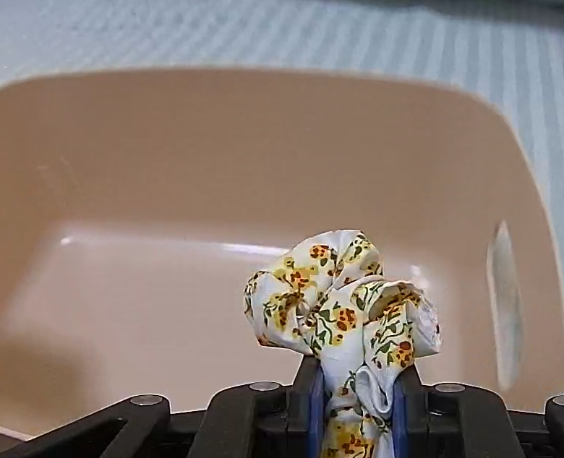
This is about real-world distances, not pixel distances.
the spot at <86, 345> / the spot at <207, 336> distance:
3 inches
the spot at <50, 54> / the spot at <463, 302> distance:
20 inches
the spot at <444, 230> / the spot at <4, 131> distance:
10 inches
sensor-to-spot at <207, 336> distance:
11 inches
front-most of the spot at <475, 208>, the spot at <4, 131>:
The spot at <475, 208>
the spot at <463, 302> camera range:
11 inches
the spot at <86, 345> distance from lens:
11 inches
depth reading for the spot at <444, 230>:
11 inches
